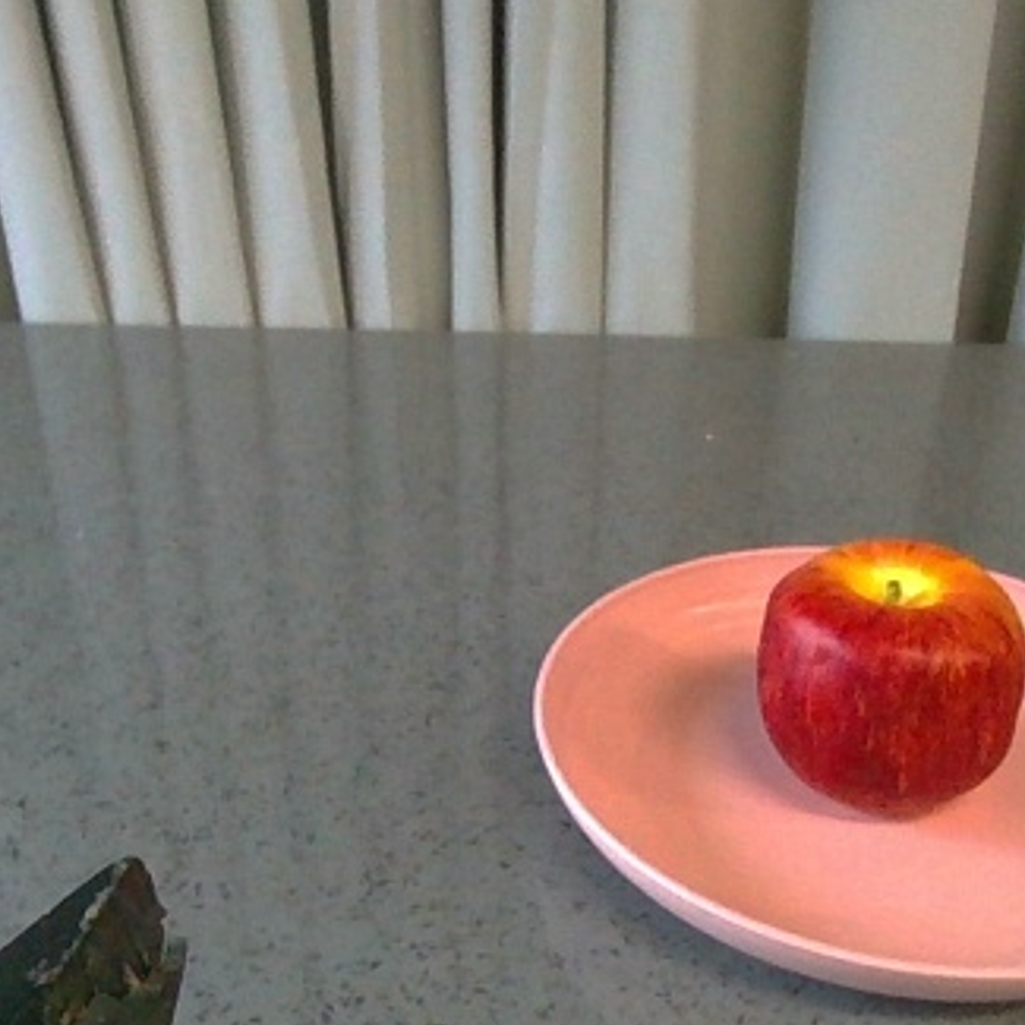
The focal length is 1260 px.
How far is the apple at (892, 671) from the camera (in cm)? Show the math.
True span ≈ 7.4 cm
Endpoints: (892, 540), (892, 815)
Apparent span = 815 − 540 = 275 px
Distance = focal length × true span ÷ apparent span = 1260 × 7.4 ÷ 275 = 33.9 cm
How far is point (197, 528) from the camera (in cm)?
50.4
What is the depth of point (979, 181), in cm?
70.4
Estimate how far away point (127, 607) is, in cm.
44.9
